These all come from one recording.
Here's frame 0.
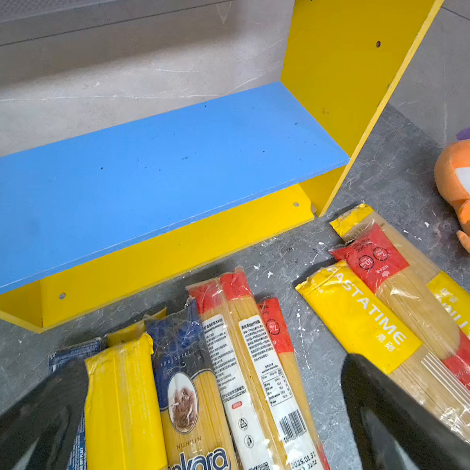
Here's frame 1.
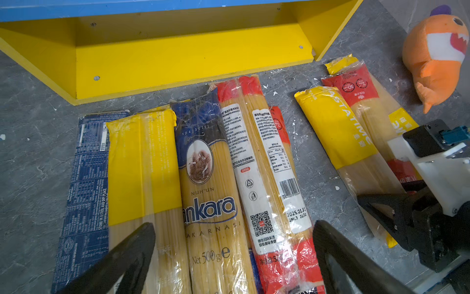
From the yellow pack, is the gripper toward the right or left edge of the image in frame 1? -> left
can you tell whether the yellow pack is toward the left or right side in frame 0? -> left
